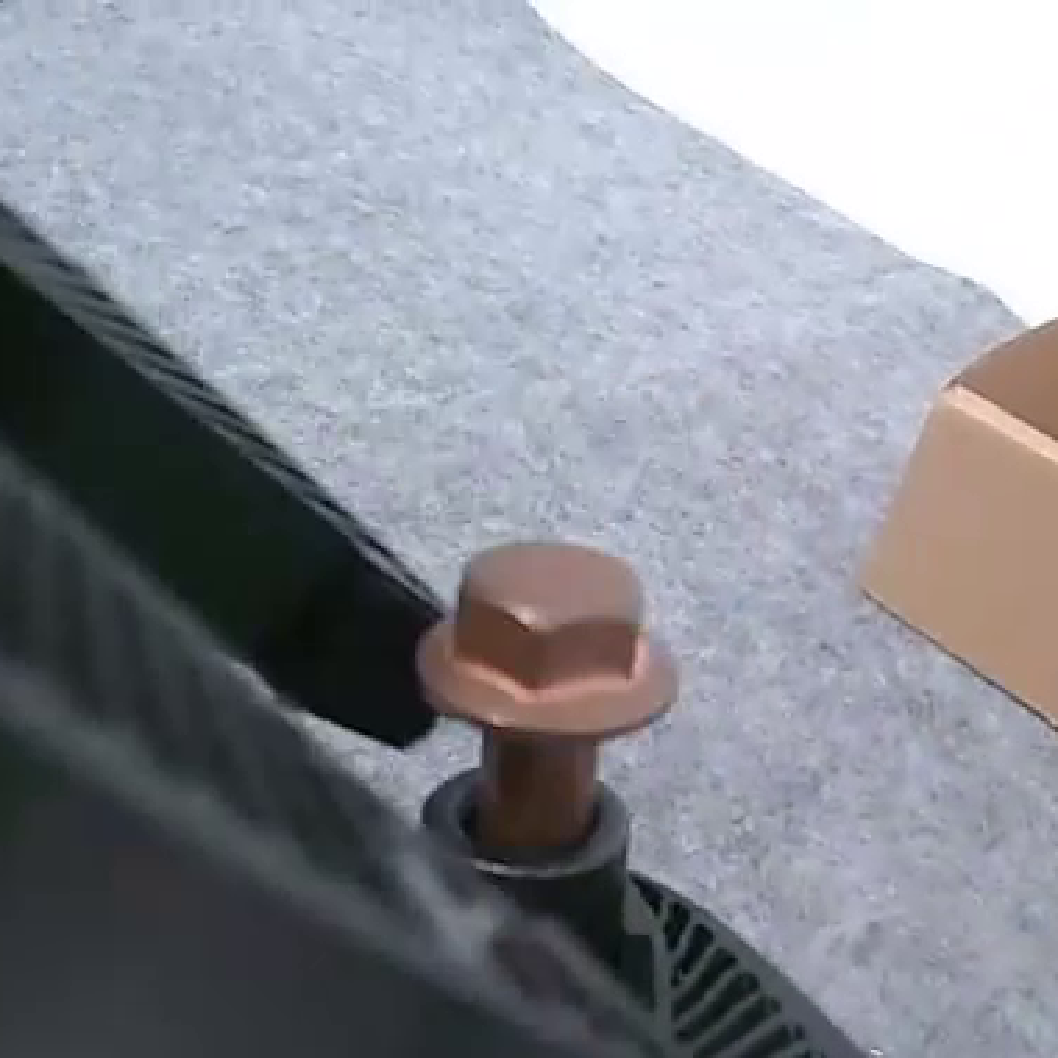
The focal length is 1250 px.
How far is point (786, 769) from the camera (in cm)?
30.4
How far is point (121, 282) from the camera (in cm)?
40.9
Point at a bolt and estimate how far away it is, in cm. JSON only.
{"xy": [544, 655], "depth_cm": 9.1}
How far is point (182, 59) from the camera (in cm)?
55.0
